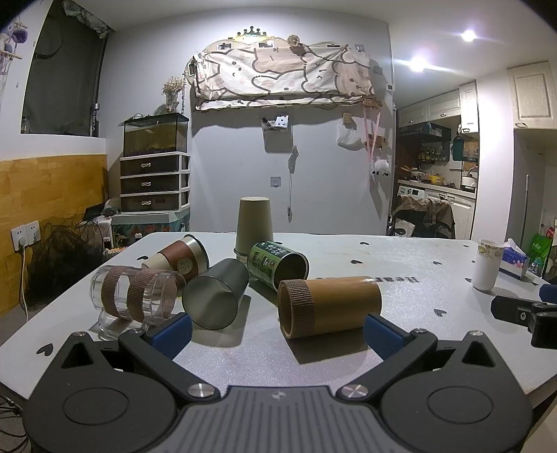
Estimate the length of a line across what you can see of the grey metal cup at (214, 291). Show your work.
Actual size ≈ 6.8 cm
Endpoints: (188, 282), (240, 301)
Apparent size = √((240 − 188)² + (301 − 282)²) = 55 px
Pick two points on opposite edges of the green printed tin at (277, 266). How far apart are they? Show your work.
Actual size ≈ 6.5 cm
Endpoints: (269, 286), (285, 247)
Apparent size = √((285 − 269)² + (286 − 247)²) = 42 px
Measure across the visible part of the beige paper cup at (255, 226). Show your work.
Actual size ≈ 6.4 cm
Endpoints: (237, 224), (272, 228)
Apparent size = √((272 − 237)² + (228 − 224)²) = 35 px
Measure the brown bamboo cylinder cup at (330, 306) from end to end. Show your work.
Actual size ≈ 13.0 cm
Endpoints: (278, 310), (381, 303)
Apparent size = √((381 − 278)² + (310 − 303)²) = 103 px
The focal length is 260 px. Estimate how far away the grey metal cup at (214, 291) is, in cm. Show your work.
Depth = focal length × actual size ÷ apparent size = 260 × 6.8 ÷ 55 = 32.1 cm
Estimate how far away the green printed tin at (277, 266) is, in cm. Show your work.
Depth = focal length × actual size ÷ apparent size = 260 × 6.5 ÷ 42 = 40.2 cm
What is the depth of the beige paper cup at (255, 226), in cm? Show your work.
Depth = focal length × actual size ÷ apparent size = 260 × 6.4 ÷ 35 = 47.5 cm
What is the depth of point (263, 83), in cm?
110.2
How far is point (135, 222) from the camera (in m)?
1.059
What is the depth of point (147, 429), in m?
0.044
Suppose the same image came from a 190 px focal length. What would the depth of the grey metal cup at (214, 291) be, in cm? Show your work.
Depth = focal length × actual size ÷ apparent size = 190 × 6.8 ÷ 55 = 23.5 cm
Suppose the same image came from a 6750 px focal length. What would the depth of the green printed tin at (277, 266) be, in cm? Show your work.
Depth = focal length × actual size ÷ apparent size = 6750 × 6.5 ÷ 42 = 1044.6 cm
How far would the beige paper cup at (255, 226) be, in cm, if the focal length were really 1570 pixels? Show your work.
Depth = focal length × actual size ÷ apparent size = 1570 × 6.4 ÷ 35 = 287.1 cm
